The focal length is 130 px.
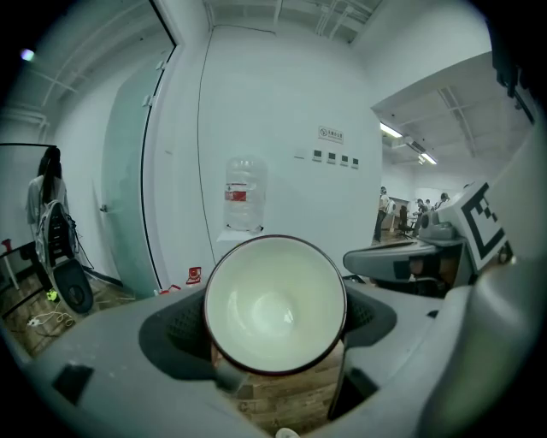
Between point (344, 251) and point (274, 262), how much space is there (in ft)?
4.51

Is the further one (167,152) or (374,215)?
(374,215)

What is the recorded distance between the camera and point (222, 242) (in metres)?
0.73

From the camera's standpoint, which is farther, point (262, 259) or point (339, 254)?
point (339, 254)

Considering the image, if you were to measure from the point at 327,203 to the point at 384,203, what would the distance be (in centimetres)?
368.5

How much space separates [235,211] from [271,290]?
0.69 meters

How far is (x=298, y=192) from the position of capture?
1.02 m

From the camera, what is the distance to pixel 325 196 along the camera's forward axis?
3.481 ft

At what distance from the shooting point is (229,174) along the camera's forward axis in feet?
2.32

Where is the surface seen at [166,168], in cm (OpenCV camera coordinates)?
(-81.4, -38.7, 76.9)

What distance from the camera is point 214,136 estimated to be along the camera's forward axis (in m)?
0.82

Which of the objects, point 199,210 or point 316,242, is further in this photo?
point 316,242

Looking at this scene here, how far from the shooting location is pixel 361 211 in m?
1.16

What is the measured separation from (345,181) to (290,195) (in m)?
0.55

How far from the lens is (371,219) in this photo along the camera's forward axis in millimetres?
1207

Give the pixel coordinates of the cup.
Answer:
(275, 304)

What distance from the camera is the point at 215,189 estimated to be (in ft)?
2.95

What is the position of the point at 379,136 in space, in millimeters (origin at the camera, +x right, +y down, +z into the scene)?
(1148, -917, 1029)
